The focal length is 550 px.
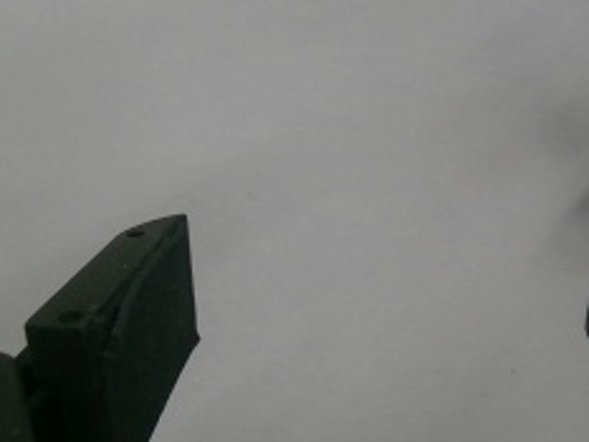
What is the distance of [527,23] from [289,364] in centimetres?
29.7

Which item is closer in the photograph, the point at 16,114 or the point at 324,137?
the point at 16,114

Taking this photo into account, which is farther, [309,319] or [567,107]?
[567,107]

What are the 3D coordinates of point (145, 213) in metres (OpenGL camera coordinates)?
(-0.057, 0.003, -0.218)

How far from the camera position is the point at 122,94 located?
24.0cm

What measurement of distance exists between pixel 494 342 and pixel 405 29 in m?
0.189

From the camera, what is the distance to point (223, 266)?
21.8cm

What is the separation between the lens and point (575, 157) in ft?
1.060

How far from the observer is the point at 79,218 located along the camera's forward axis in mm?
209

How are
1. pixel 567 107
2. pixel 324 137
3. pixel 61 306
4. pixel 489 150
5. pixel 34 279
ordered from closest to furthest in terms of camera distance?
pixel 61 306, pixel 34 279, pixel 324 137, pixel 489 150, pixel 567 107

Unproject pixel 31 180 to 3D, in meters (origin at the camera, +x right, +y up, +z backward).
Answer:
(-0.096, 0.015, -0.210)

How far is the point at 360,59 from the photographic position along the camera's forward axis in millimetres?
299

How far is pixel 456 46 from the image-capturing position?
33.3 centimetres

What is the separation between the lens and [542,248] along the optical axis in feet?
0.918

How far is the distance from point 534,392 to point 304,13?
224mm

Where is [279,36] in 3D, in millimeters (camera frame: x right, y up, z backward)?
(-7, 94, -286)

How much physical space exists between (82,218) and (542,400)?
0.685ft

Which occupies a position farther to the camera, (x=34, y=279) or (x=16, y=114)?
(x=16, y=114)

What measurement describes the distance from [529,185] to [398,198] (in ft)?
0.294

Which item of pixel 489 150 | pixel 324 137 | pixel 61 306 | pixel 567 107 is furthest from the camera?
pixel 567 107

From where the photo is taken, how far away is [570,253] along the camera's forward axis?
285 millimetres

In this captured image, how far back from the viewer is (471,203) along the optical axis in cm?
27.8

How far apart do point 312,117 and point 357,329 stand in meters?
0.106
